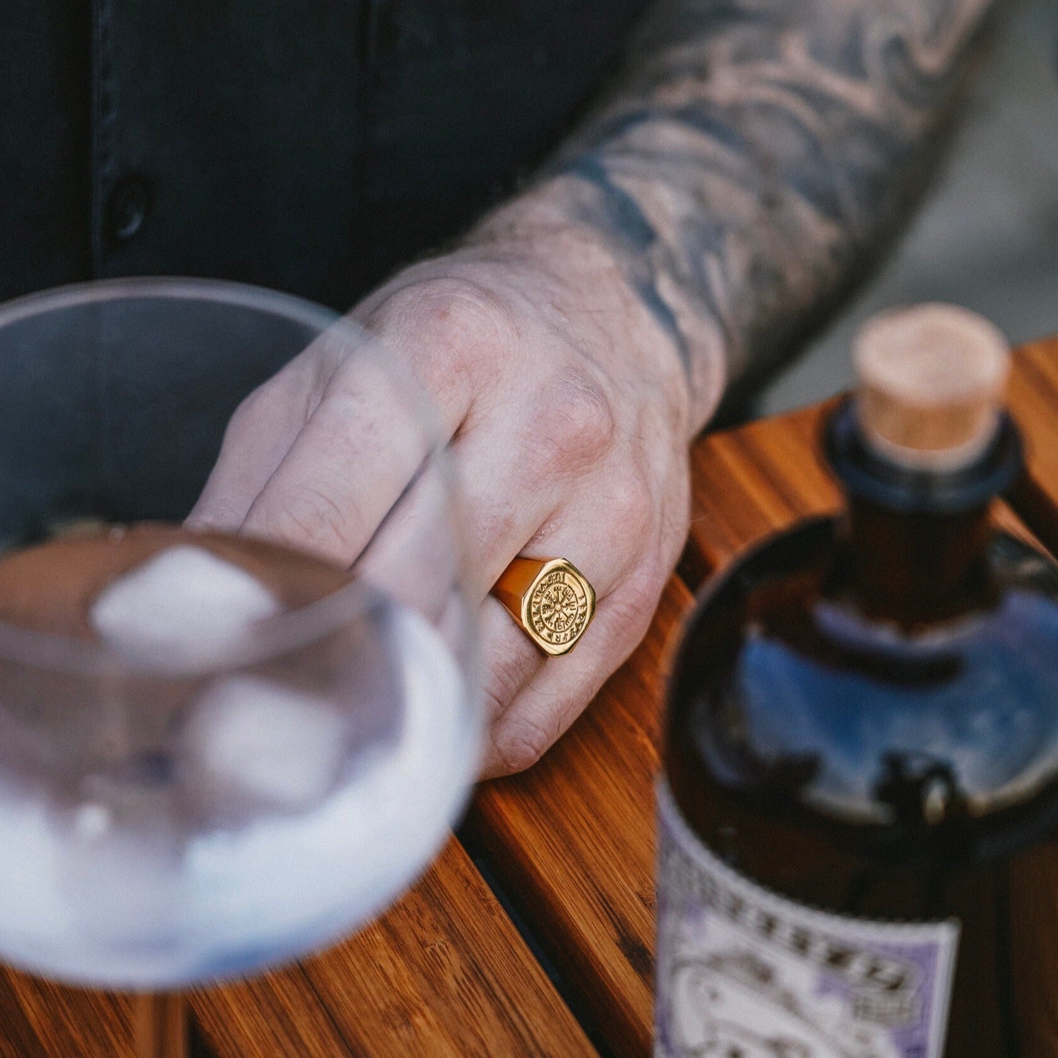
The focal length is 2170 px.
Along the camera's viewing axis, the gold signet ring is 18 inches out.
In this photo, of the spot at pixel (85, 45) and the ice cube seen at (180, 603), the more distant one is the spot at pixel (85, 45).
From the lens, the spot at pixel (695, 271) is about 24 inches away.
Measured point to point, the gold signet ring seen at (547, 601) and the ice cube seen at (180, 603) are 6 inches apart.
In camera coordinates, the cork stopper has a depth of 12 inches.
